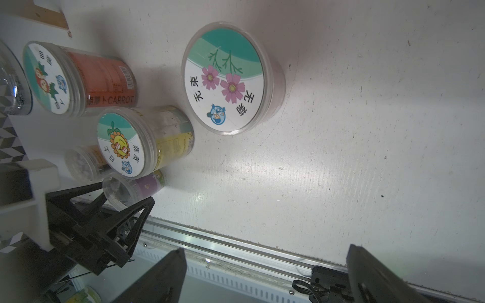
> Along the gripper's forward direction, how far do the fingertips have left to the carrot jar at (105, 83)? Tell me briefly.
7.3 in.
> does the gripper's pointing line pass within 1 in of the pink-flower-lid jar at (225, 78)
No.
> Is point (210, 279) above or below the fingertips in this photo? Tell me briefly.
In the photo, point (210, 279) is below the fingertips.
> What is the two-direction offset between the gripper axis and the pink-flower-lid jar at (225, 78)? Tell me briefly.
You'd move 1.0 in to the left and 3.2 in up.
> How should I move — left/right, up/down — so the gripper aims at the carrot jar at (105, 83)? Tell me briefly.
About 8.2 in to the left and 2.8 in up.
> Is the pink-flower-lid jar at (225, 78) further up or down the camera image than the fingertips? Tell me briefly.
The pink-flower-lid jar at (225, 78) is further up in the camera image.
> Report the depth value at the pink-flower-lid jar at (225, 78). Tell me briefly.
It's about 5.5 in away.
